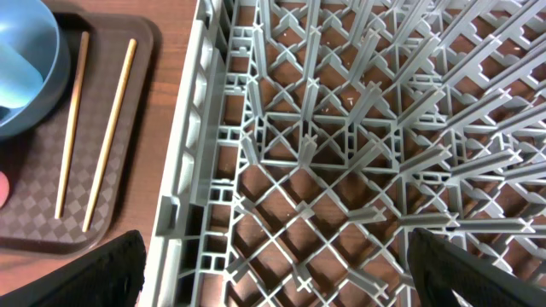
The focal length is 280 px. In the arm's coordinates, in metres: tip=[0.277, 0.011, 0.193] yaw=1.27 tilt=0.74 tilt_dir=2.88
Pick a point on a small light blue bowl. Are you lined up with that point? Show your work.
Small light blue bowl: at (31, 34)
Where the gripper would land if lowered vertically: (278, 245)
Offset right in the picture ≈ -0.317 m
Offset up in the picture ≈ 0.256 m
Picture right, in the arm's axes = (cos(yaw), sin(yaw)) = (cos(1.27), sin(1.27)) = (0.296, 0.955)
Picture up, in the arm's axes = (-sin(yaw), cos(yaw)) = (-0.955, 0.296)
Move = offset right × picture right + offset up × picture up = -0.317 × (0.296, 0.955) + 0.256 × (-0.955, 0.296) = (-0.338, -0.227) m
New position = tip + move = (0.277, 0.011) + (-0.338, -0.227) = (-0.061, -0.216) m
Distance to move = √((-0.338)² + (-0.227)²) = 0.407 m
Lined up (within 0.02 m)? 0.407 ≥ 0.02, so no
